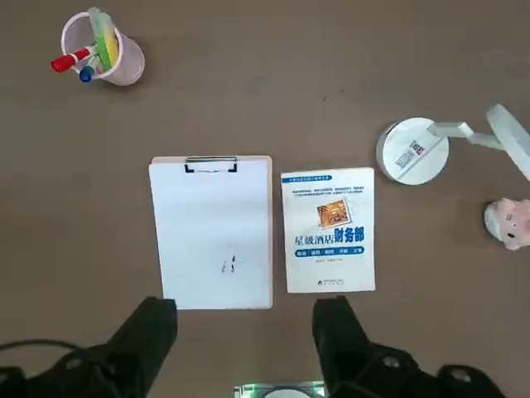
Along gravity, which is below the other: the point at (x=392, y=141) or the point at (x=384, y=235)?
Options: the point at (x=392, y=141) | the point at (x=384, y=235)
the point at (x=384, y=235)
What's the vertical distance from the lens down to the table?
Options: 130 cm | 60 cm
60 cm
